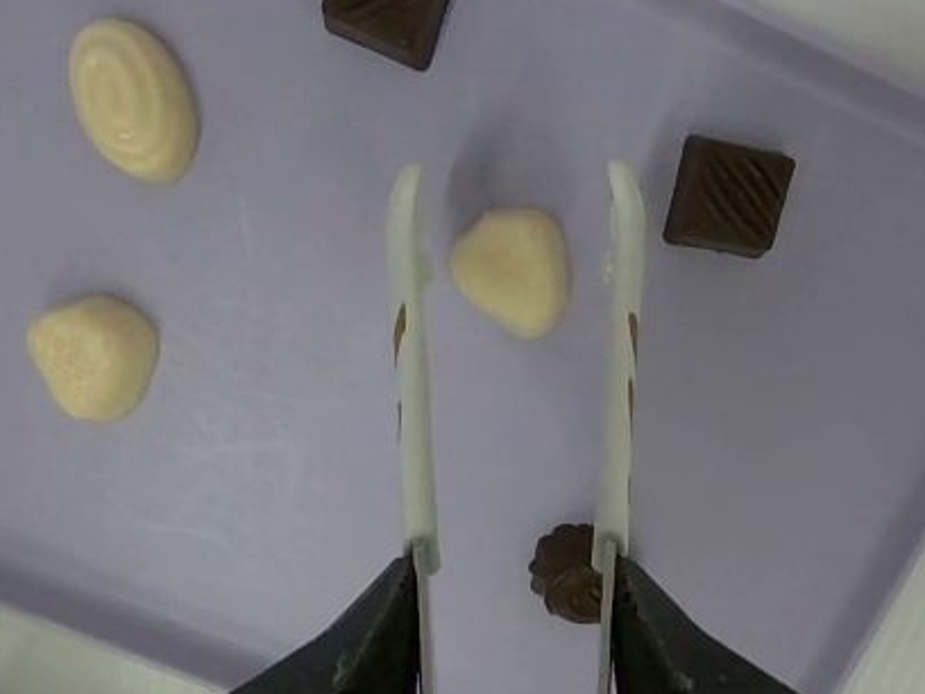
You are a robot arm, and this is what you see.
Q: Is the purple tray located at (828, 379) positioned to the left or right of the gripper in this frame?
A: right
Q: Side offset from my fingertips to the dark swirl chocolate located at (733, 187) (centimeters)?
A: right by 5.4
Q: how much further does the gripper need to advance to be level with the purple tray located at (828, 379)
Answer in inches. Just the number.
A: 3.5
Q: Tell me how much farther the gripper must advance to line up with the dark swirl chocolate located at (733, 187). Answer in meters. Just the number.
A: 0.107
